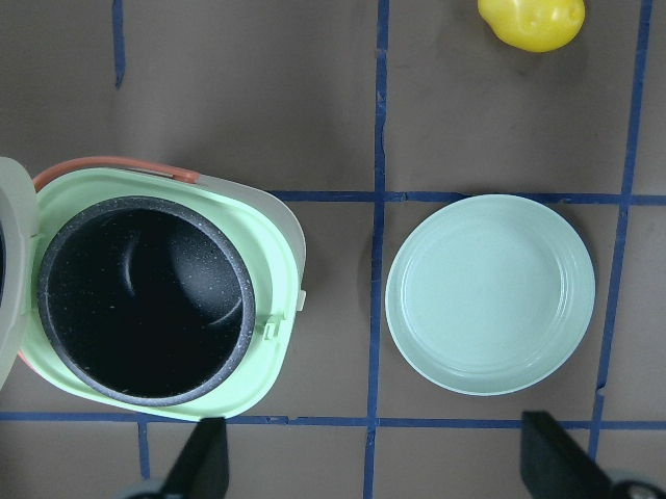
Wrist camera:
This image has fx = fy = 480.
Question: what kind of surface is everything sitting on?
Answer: grey surface with blue grid lines

Question: How far back from the lens is the surface at (79,172)? Roughly is fine.
Answer: 0.29 m

Question: I'm trying to tell which is farther from the camera, the surface at (602,329) or the cooker at (155,303).
Answer: the surface at (602,329)

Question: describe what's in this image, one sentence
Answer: An open rice cooker with a dark inner pot sits left of a pale round plate on a grey surface marked with blue lines, with part of a yellow object at the top and dark gripper fingers at the bottom.

Question: depth from camera for the surface at (338,370)
Roughly is fine.
Answer: 0.50 m

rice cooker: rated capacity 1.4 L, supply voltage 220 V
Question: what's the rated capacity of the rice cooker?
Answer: 1.4 L

Question: Check whether the distance from the camera to the surface at (650,451) is below 0.8 m.
Answer: yes

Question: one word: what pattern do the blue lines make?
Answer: grid

